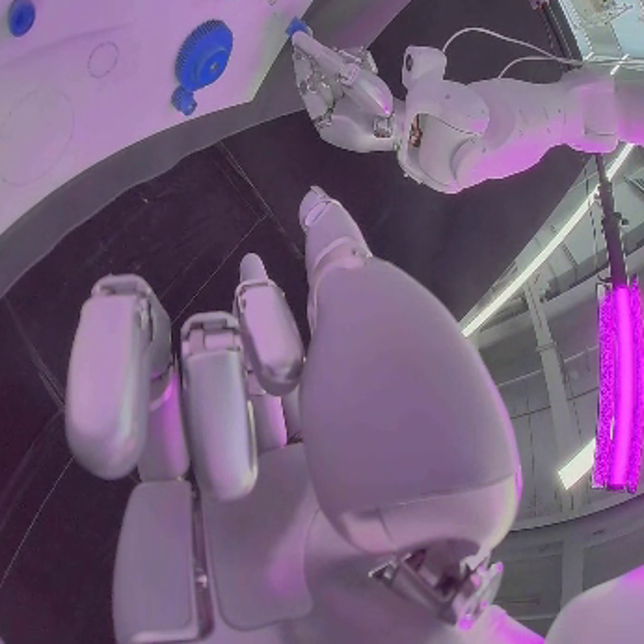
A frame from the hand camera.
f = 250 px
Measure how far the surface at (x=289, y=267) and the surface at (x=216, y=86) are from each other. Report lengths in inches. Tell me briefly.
Close to 29.9in.
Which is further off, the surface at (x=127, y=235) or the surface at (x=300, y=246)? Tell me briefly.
The surface at (x=300, y=246), by depth.
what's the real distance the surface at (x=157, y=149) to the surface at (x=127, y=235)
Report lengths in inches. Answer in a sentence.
I get 19.2in.
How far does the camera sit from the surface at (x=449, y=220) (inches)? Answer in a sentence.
The depth is 38.6in.
